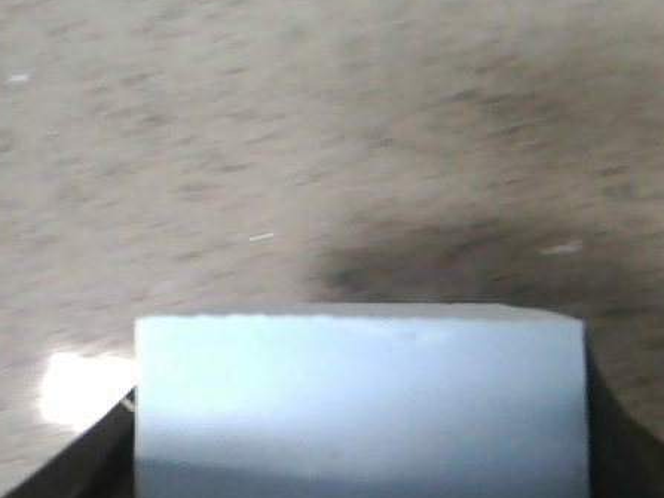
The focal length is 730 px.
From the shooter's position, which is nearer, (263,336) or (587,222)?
(263,336)

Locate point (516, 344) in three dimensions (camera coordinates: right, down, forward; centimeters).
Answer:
(2.4, 1.2, 9.5)

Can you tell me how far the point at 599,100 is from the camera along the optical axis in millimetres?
190

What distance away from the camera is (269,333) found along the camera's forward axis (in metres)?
0.097

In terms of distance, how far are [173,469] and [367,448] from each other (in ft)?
0.084

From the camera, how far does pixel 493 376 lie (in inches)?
3.75

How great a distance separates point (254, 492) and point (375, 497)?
1.6 cm

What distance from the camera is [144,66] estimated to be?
0.204m

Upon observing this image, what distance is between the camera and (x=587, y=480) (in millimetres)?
92

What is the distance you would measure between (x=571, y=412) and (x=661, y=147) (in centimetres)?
11.8

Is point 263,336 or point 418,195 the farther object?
point 418,195

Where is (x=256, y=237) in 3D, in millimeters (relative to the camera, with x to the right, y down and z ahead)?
(-21, -3, 198)

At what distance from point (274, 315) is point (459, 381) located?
0.026m

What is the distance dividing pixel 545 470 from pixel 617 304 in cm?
10.4

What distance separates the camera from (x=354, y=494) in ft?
0.315

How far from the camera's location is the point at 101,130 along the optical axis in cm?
20.4

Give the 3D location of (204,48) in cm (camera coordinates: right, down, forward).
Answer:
(-3.5, -5.6, 20.2)

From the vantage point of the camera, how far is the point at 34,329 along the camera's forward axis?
0.663 feet

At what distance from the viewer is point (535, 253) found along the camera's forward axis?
0.190 metres

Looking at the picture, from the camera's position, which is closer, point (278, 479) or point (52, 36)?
point (278, 479)
